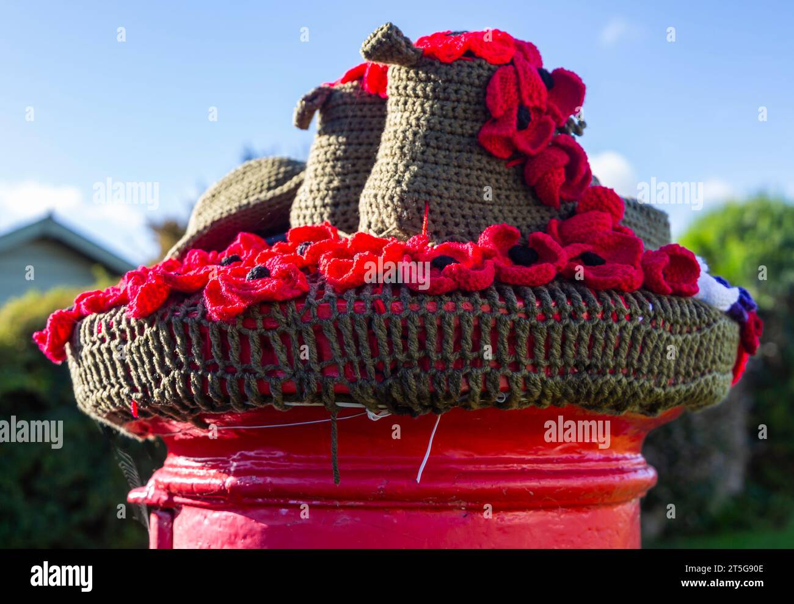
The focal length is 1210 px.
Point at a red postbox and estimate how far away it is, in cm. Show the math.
Location: (383, 482)
Endpoints: (129, 497), (653, 477)
Apparent size = √((653 - 129)² + (497 - 477)²) = 524 px
True size ≈ 43.7 cm
Distance from the camera = focal length · true size / apparent size = 1210 · 43.7 / 524 = 100.9 cm
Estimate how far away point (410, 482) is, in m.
0.98
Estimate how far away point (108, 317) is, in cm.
102.0
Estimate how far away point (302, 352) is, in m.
0.94
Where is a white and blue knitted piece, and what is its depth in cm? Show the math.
Location: (714, 289)
Endpoints: (695, 257), (730, 307)
Apparent size = √((730 - 695)² + (307 - 257)²) = 61 px
True size ≈ 5.4 cm
Distance from the camera = focal length · true size / apparent size = 1210 · 5.4 / 61 = 107.1 cm
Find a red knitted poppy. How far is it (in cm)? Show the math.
Location: (251, 289)
Endpoints: (204, 299), (305, 276)
Apparent size = √((305 - 204)² + (299 - 276)²) = 104 px
True size ≈ 8.1 cm
Distance from the camera = focal length · true size / apparent size = 1210 · 8.1 / 104 = 94.2 cm
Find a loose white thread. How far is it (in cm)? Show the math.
Location: (428, 450)
Endpoints: (417, 483), (439, 414)
Apparent size = √((439 - 417)² + (483 - 414)²) = 72 px
True size ≈ 5.9 cm
Distance from the camera = focal length · true size / apparent size = 1210 · 5.9 / 72 = 99.2 cm
